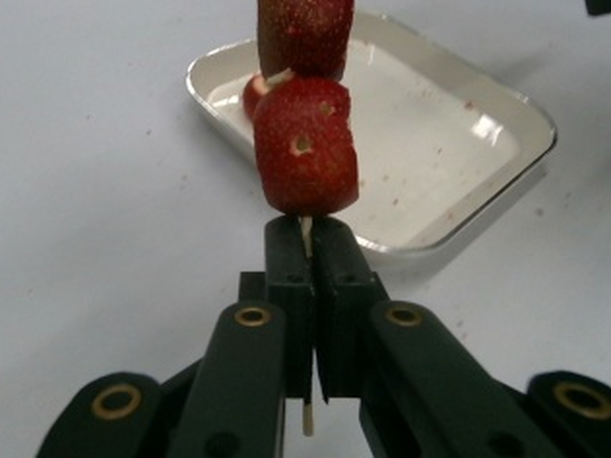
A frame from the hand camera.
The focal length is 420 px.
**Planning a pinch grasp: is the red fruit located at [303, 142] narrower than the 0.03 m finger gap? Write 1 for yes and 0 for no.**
1

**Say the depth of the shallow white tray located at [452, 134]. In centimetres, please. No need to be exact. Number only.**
23

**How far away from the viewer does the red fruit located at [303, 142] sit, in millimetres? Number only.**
76

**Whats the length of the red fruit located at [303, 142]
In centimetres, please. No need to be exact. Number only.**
3

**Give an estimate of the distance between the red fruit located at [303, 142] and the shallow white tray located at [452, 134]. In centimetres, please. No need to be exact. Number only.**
18

